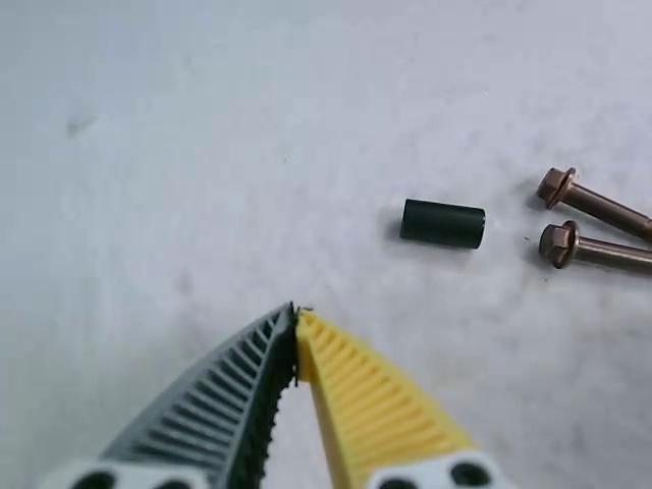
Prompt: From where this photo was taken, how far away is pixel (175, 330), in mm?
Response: The camera is 179 mm from pixel (175, 330).

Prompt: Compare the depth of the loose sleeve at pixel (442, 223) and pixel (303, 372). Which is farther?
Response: The farther one is the loose sleeve at pixel (442, 223).

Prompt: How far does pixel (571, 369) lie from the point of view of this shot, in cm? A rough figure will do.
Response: I'd estimate 17 cm.

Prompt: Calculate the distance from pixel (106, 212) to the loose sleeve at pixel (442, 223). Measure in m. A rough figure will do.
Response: approx 0.15 m

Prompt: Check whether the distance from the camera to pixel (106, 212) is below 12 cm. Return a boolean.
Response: false

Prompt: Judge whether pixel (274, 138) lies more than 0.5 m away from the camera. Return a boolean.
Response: false

